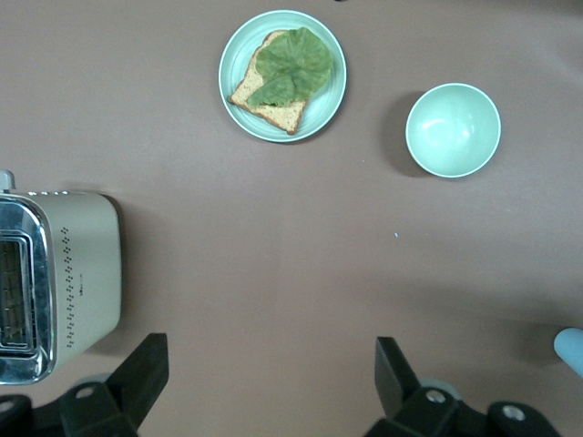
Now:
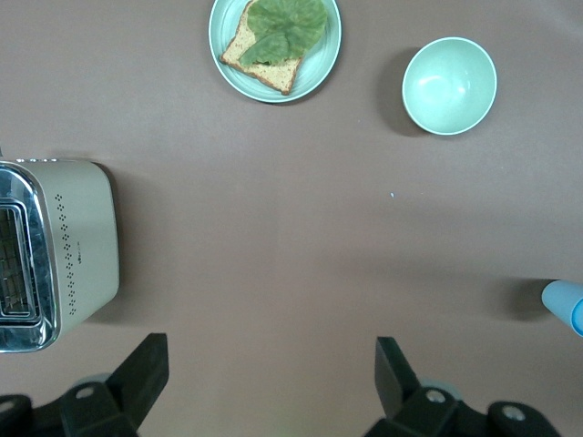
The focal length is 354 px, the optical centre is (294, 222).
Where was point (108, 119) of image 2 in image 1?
[120, 154]
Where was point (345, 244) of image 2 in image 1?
[348, 283]
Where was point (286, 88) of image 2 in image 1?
[292, 128]
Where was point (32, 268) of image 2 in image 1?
[33, 299]
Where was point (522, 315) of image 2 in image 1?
[533, 364]
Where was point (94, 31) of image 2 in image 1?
[112, 72]
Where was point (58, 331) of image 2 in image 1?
[54, 364]
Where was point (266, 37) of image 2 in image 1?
[273, 80]
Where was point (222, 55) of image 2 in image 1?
[231, 96]
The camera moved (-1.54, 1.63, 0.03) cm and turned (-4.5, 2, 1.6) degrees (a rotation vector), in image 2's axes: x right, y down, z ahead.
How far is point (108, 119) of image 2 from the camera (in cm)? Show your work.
Match in image 1: (120, 154)
Lens distortion: small
With the camera's turn undone = (120, 154) rotated by (4.5, -2, -1.6) degrees = (99, 128)
Parallax in x = 99 - 108 = -9 px, too small to triangulate
Depth ≈ 57.8 cm
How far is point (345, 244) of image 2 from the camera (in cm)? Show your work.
Match in image 1: (348, 283)
Lens distortion: small
With the camera's turn undone = (348, 283) rotated by (4.5, -2, -1.6) degrees = (336, 253)
Parallax in x = 336 - 345 = -9 px, too small to triangulate
Depth ≈ 60.4 cm
